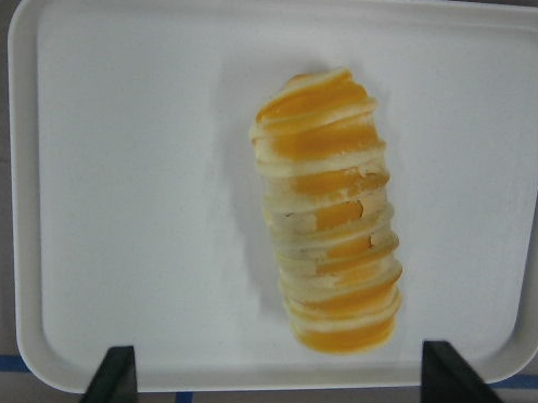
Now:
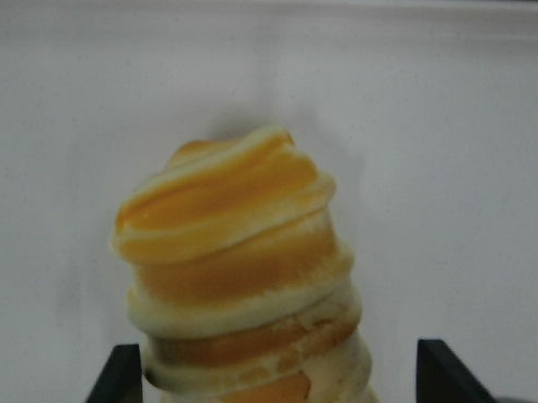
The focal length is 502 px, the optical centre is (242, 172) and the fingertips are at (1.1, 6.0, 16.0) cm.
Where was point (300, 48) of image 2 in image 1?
[356, 26]
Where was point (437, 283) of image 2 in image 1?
[431, 173]
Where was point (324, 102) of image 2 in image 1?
[368, 58]
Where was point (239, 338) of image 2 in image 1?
[327, 176]
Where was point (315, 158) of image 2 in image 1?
[364, 87]
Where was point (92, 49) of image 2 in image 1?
[237, 22]
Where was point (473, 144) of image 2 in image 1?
[454, 87]
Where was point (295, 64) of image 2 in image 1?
[352, 35]
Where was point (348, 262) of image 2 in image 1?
[384, 144]
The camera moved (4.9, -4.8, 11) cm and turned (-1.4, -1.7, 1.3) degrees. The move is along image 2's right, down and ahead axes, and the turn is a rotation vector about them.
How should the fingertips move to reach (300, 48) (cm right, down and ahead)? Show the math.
Same point in image 1: (356, 26)
Lens distortion: small
Without the rotation = (356, 26) rotated by (1.4, 1.7, -1.3) degrees = (369, 9)
Disparity in x = 369 - 300 = 69 px
Pixels from centre = 369 - 242 = 127 px
Depth = (focal length * move right - pixels from centre * move ahead) / disparity = (502 * 4.9 - 127 * 11) / 69 = (2459.8 - 1397) / 69 = 1062.8 / 69 = 15.4 cm
Right of the camera = (x - centre x) * depth / focal length = (300 - 242) * 15.4 / 502 = 1.8 cm
Down from the camera = (y - centre y) * depth / focal length = (48 - 172) * 15.4 / 502 = -3.8 cm
Offset = (right, down, depth) - fingertips = (1.8, -3.8, 15.4) - (1.1, 6.0, 16.0) = (0.7, -9.8, -0.6) cm
Between the fingers? no
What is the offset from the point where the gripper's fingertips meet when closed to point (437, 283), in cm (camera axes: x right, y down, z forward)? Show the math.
Same point in image 1: (431, 173)
Lens distortion: small
Without the rotation = (431, 173) rotated by (1.4, 1.7, -1.3) degrees = (448, 156)
Disparity in y = 156 - 283 = -127 px
Pixels from centre = 156 - 172 = -16 px
Depth = (focal length * move down - pixels from centre * move ahead) / disparity = (502 * (-4.8) - (-16) * 11) / (-127) = (-2409.6 - (-176)) / (-127) = -2233.6 / (-127) = 17.6 cm
Right of the camera = (x - centre x) * depth / focal length = (437 - 242) * 17.6 / 502 = 6.8 cm
Down from the camera = (y - centre y) * depth / focal length = (283 - 172) * 17.6 / 502 = 3.9 cm
Offset = (right, down, depth) - fingertips = (6.8, 3.9, 17.6) - (1.1, 6.0, 16.0) = (5.7, -2.1, 1.6) cm
Between the fingers? no
